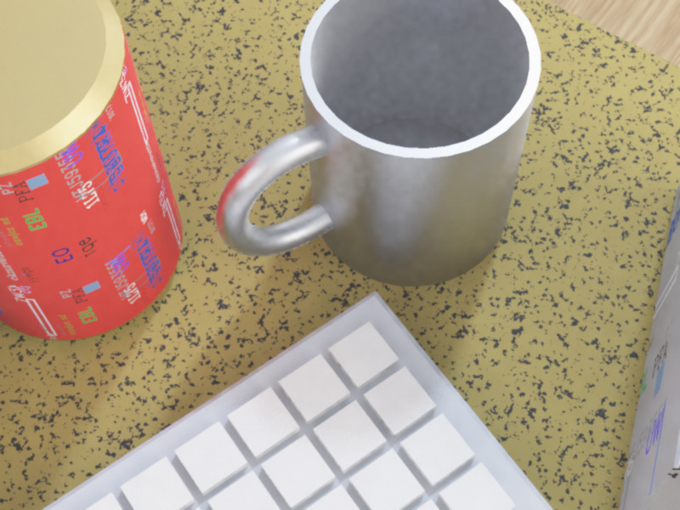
Is the separation between the mug at [404, 102] and the camera under 16 centimetres?
Options: Yes | No

No

Could you estimate how far pixel [59, 280] is from the camera?
Options: 14.9 centimetres | 32.5 centimetres

32.5 centimetres

If you measured straight from the mug at [404, 102] to pixel [335, 323] with a ruler, what would you get?
Options: 4.2 centimetres | 9.0 centimetres | 6.1 centimetres

9.0 centimetres

How far does pixel [59, 280] sit from pixel [477, 188]?
Options: 8.7 centimetres | 12.7 centimetres

12.7 centimetres

From the camera's point of view, is pixel [335, 323] more than 20 centimetres away?
Options: Yes | No

Yes

Does the gap between the lens and pixel [477, 188] exceed 52 centimetres?
Options: Yes | No

No

Give the depth of pixel [358, 341] relative to the camera.
Options: 13.3 centimetres | 34.6 centimetres | 21.4 centimetres | 55.8 centimetres

34.6 centimetres

